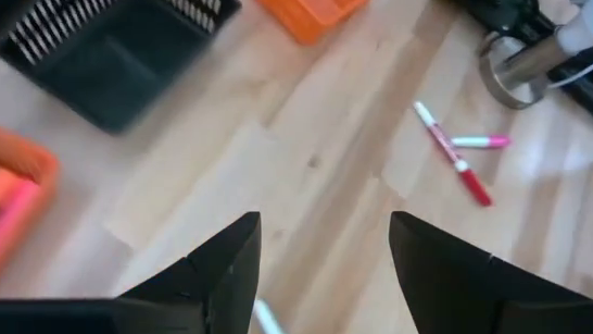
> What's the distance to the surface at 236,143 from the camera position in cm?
That's 31.4 centimeters.
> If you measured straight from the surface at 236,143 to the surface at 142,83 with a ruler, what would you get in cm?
Approximately 9.4 centimeters.
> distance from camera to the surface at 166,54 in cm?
Somewhere near 31.5 centimeters.
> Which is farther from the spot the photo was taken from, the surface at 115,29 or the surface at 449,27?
The farther one is the surface at 449,27.
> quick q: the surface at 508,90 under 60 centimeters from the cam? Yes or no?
Yes.
